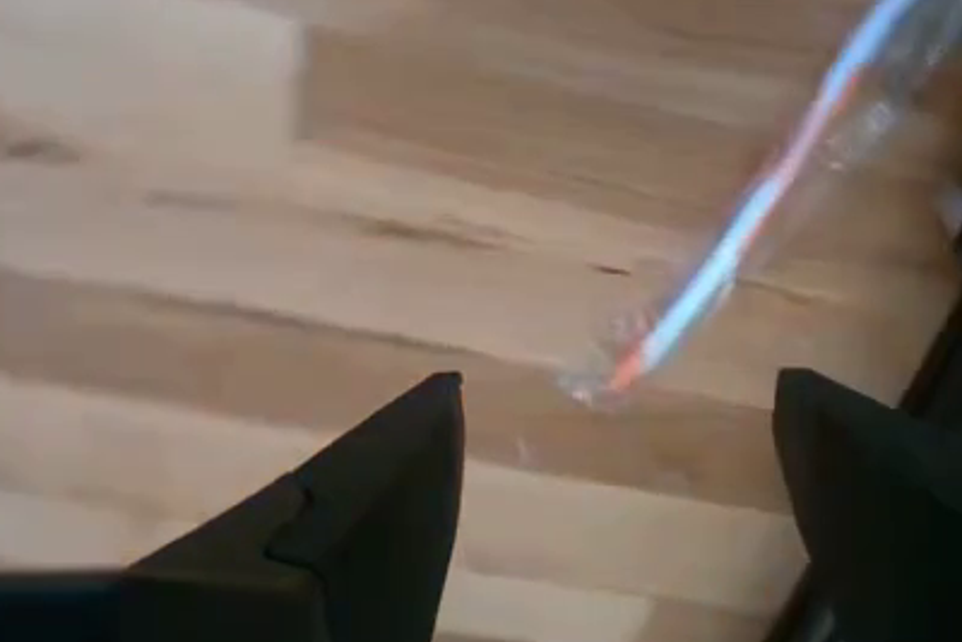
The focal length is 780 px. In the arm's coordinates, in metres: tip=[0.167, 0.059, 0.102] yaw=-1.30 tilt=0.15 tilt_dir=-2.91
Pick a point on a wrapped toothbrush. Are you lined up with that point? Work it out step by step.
Wrapped toothbrush: pixel (859, 107)
Going straight down, the gripper lands at: (600, 123)
Gap right in the picture ≈ 0.071 m
Gap up in the picture ≈ 0.004 m
Picture right, in the arm's axes = (cos(yaw), sin(yaw)) = (cos(-1.30), sin(-1.30)) = (0.267, -0.964)
Picture up, in the arm's axes = (-sin(yaw), cos(yaw)) = (0.964, 0.267)
Move = gap right × picture right + gap up × picture up = 0.071 × (0.267, -0.964) + 0.004 × (0.964, 0.267) = (0.023, -0.067) m
New position = tip + move = (0.167, 0.059) + (0.023, -0.067) = (0.190, -0.008) m
Length of the move = √(0.023² + (-0.067)²) = 0.071 m
Lined up (within 0.02 m)? 0.071 ≥ 0.02, so no
